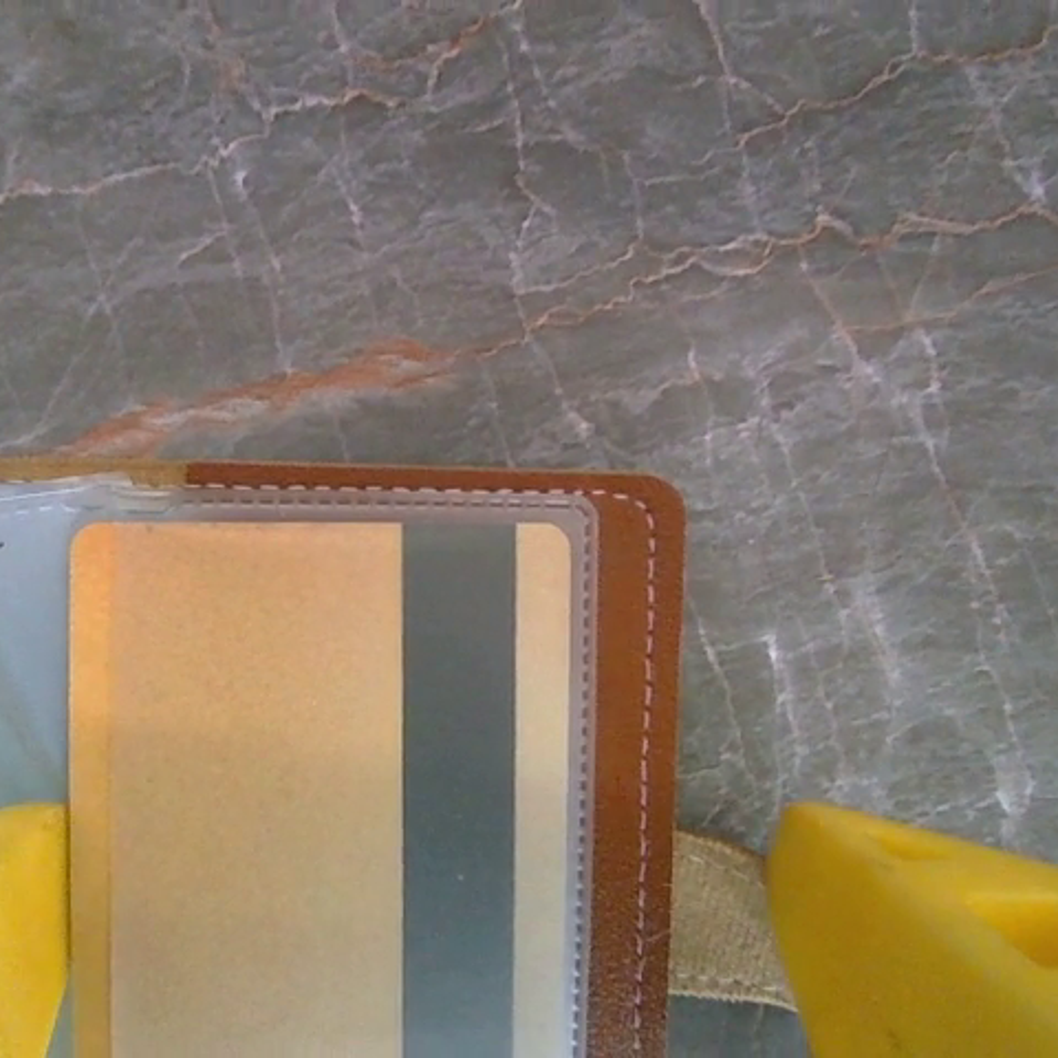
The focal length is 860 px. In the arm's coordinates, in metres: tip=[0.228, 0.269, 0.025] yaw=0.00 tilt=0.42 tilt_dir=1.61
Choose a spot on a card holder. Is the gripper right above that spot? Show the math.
Card holder: pixel (622, 730)
Going straight down, the gripper lands at: (431, 846)
Offset right in the image: about 0.022 m
Offset up in the image: about 0.011 m
Image right, in the arm's axes = (cos(yaw), sin(yaw)) = (cos(0.00), sin(0.00)) = (1.000, 0.000)
Image up, in the arm's axes = (-sin(yaw), cos(yaw)) = (0.000, 1.000)
Move = offset right * image right + offset up * image up = 0.022 * (1.000, 0.000) + 0.011 * (0.000, 1.000) = (0.022, 0.011) m
Goal = tip + move = (0.228, 0.269) + (0.022, 0.011) = (0.250, 0.280) m
Distance to move = sqrt(0.022^2 + 0.011^2) = 0.025 m
Lined up (within 0.02 m)? 0.025 >= 0.02, so no
